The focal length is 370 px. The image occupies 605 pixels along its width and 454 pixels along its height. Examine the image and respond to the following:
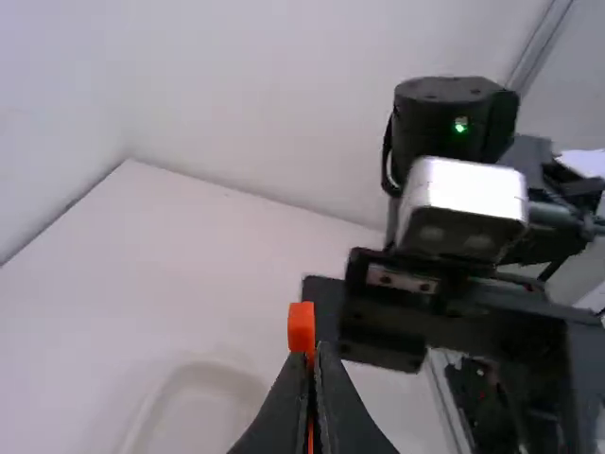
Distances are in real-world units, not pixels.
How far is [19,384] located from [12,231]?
0.250 m

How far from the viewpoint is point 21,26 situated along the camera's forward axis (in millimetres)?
461

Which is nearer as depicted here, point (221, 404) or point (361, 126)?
point (221, 404)

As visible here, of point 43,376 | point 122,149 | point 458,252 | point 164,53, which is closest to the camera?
point 458,252

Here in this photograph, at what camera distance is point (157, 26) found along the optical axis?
0.735m

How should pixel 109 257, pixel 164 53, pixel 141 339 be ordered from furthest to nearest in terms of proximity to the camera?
pixel 164 53 > pixel 109 257 > pixel 141 339

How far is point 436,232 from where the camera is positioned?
0.146m

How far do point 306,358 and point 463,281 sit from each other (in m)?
0.125

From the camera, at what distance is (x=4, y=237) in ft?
1.732

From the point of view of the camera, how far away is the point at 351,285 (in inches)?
7.54

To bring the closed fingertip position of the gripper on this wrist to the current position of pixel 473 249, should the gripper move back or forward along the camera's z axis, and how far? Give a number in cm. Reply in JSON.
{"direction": "forward", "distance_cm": 5.6}

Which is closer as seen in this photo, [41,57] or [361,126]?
[41,57]

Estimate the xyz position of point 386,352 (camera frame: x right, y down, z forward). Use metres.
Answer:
(0.041, 0.066, 0.200)

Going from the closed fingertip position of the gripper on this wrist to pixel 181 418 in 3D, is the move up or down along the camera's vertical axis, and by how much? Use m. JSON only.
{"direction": "down", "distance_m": 0.184}

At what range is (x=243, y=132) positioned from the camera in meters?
0.856

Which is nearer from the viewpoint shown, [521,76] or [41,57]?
[41,57]

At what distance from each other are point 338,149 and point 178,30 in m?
0.420

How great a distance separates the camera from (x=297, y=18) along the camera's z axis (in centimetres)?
73.6

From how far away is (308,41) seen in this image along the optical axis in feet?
2.482

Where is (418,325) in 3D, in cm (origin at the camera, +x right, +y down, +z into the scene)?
(5.6, 5.0, 19.3)

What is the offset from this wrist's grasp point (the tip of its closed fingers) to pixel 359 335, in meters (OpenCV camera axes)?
(0.027, 0.023, 0.108)

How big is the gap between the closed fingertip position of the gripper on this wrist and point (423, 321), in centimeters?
11.1

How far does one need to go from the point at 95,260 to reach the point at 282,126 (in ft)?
1.569

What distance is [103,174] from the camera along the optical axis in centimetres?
78.8

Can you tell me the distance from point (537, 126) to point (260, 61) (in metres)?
0.639

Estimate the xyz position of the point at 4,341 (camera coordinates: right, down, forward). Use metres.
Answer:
(-0.364, 0.132, 0.434)

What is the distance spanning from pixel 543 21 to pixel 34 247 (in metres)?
1.010
